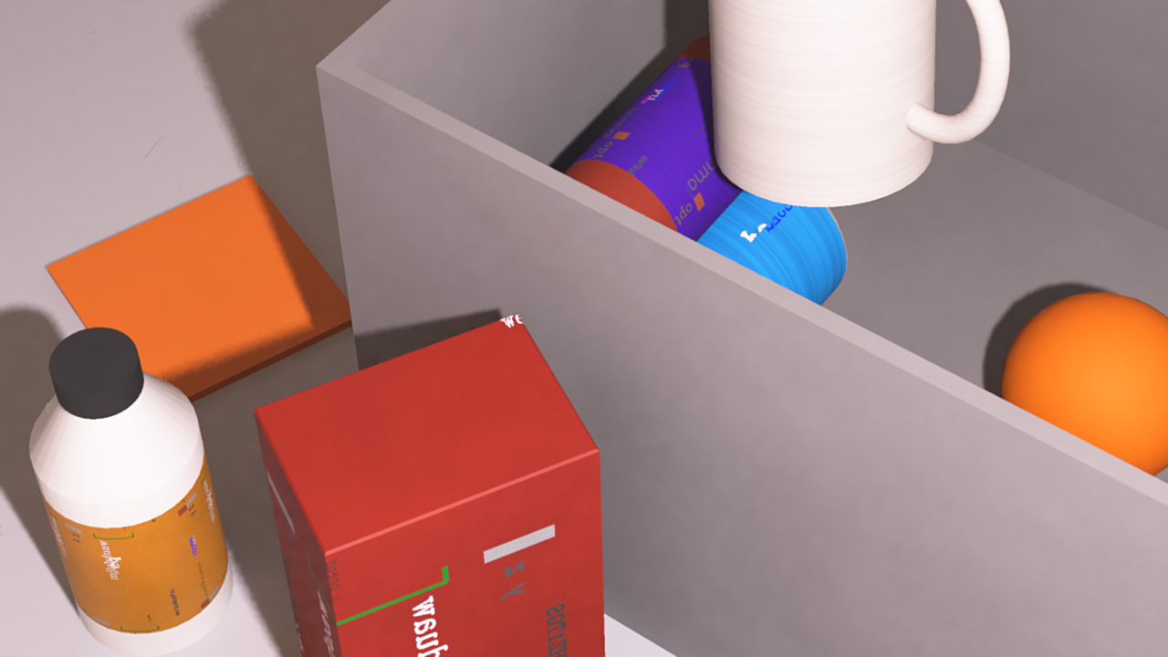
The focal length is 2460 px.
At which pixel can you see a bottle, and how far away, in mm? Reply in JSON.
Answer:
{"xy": [130, 498], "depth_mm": 841}

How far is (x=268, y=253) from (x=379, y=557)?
0.321 m

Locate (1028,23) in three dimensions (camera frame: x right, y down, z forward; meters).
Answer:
(0.183, -0.125, 1.009)

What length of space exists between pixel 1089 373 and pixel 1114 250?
0.146 meters

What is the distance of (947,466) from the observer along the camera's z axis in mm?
726

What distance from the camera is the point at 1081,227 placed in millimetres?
1038

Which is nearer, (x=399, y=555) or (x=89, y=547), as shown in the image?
(x=399, y=555)

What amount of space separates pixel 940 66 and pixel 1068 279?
111mm

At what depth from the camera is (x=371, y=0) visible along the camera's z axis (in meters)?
1.146

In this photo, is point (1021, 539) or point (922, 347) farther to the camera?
point (922, 347)

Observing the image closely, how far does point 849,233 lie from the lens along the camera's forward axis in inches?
40.91

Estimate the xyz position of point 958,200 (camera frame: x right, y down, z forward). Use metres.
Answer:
(0.160, -0.055, 1.050)

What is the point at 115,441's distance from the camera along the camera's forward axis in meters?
0.834

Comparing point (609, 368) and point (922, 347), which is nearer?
point (609, 368)

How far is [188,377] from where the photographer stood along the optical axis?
994mm

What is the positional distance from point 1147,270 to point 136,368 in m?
0.433

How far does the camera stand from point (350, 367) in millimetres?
1001

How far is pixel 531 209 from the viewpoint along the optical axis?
774 mm
